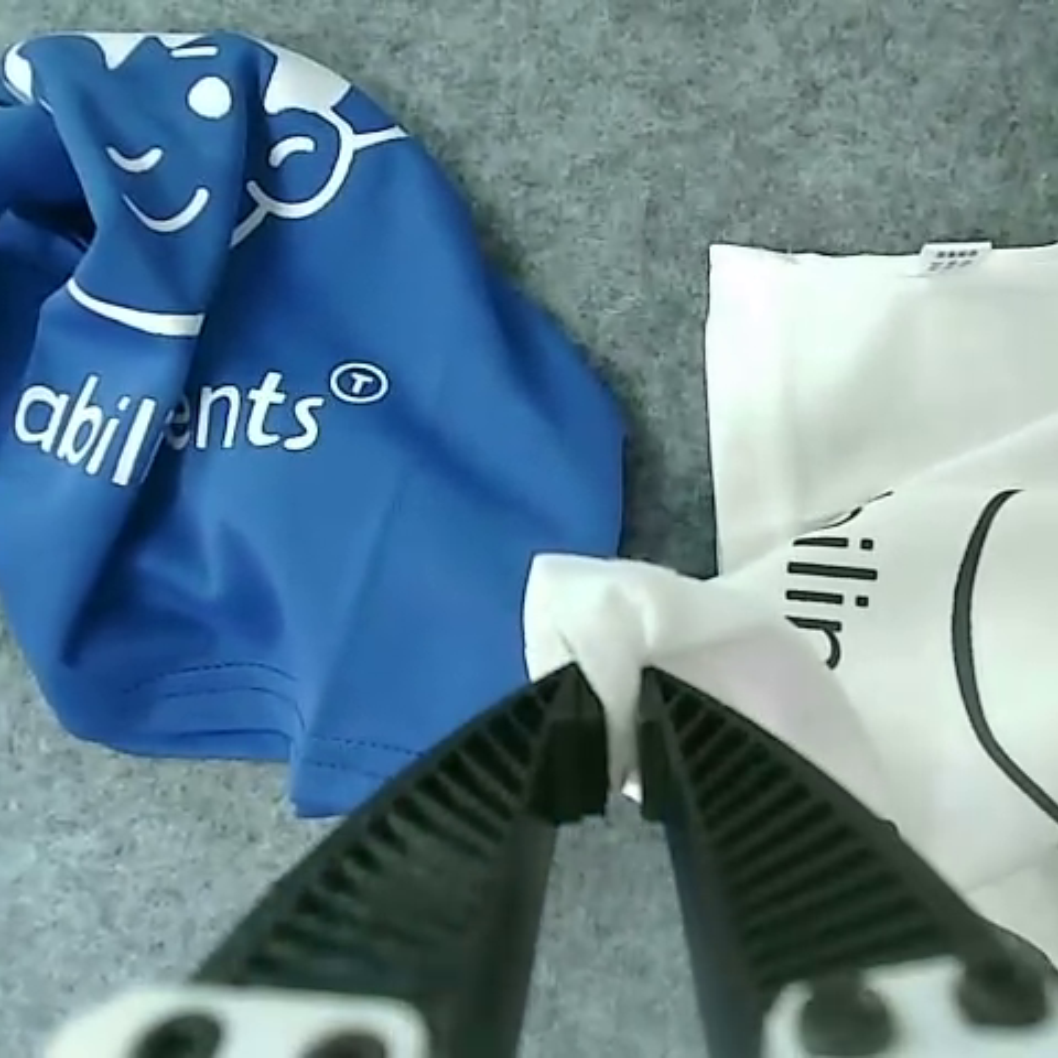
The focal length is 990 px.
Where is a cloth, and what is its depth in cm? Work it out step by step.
Location: (285, 441)
Edges: (295, 54), (295, 799)
Span in pixels = 799 - 54 = 745 px
True span ≈ 16.6 cm
Distance = focal length * true span / span in pixels = 990 * 16.6 / 745 = 22.1 cm
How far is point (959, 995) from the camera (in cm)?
7.5
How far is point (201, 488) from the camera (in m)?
0.21
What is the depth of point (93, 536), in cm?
21.0
